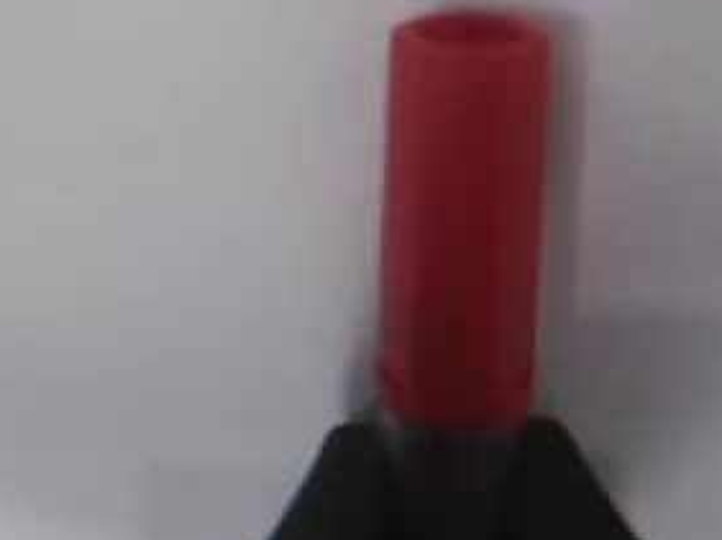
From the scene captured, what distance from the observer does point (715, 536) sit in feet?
0.391

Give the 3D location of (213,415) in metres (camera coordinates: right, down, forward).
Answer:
(-0.014, 0.014, 0.123)

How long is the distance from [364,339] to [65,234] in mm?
29

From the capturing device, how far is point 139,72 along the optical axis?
10.9 centimetres

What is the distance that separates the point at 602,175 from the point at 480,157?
0.014 meters

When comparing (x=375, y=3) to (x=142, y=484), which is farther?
(x=142, y=484)

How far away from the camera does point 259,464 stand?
12.5 centimetres

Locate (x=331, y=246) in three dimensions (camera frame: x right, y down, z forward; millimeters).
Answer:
(-3, -2, 113)

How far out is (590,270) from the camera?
10.9cm

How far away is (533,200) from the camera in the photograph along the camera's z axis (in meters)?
0.100

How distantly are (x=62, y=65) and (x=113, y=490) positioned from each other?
44 mm

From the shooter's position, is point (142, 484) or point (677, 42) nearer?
point (677, 42)

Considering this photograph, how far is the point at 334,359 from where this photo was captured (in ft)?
0.387

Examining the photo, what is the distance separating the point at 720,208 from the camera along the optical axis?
0.104 m

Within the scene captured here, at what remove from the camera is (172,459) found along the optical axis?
127 millimetres

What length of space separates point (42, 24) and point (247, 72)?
0.059ft
